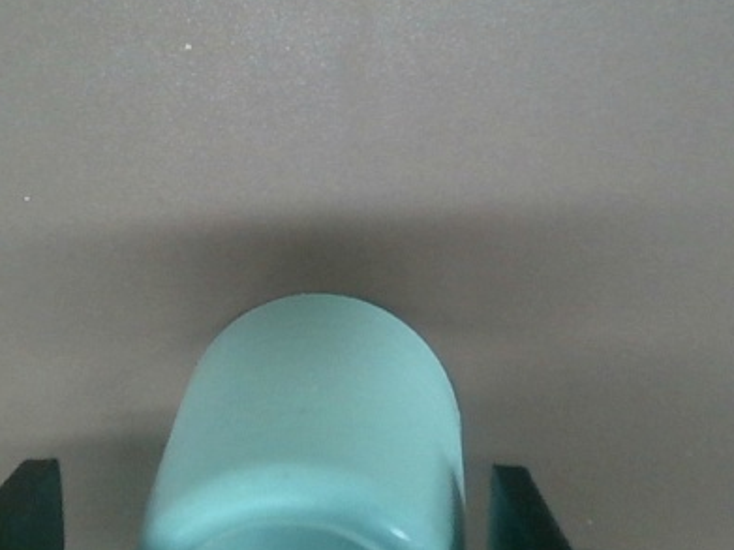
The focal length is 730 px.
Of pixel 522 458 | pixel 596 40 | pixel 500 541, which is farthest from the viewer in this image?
pixel 522 458

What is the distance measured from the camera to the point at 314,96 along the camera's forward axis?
18.1 centimetres

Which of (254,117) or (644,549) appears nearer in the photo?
(254,117)

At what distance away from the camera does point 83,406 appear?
0.641 ft

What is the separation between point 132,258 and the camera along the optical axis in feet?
0.616

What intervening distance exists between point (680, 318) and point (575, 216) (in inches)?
1.51

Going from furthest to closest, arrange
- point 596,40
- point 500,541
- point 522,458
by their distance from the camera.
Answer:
point 522,458, point 596,40, point 500,541

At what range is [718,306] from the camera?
192mm

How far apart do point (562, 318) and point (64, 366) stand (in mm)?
132

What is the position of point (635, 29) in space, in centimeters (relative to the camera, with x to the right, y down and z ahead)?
(6.6, -6.1, 17.8)

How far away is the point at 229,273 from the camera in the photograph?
0.620ft

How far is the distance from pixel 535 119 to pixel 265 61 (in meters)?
0.070

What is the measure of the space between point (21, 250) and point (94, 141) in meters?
0.035

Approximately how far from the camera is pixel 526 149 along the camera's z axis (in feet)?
0.603

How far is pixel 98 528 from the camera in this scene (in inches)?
7.95

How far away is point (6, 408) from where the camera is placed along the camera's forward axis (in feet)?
0.641

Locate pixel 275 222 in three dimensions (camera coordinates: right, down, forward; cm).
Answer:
(-2.4, -1.4, 18.6)

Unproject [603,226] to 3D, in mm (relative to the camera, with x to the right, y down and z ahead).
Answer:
(60, -13, 188)

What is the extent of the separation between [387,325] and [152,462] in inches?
2.98

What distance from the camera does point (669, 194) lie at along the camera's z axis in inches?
7.33

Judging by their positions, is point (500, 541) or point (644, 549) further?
point (644, 549)

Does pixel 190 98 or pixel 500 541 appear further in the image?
pixel 190 98

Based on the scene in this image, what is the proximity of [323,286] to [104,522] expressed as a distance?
0.297 ft
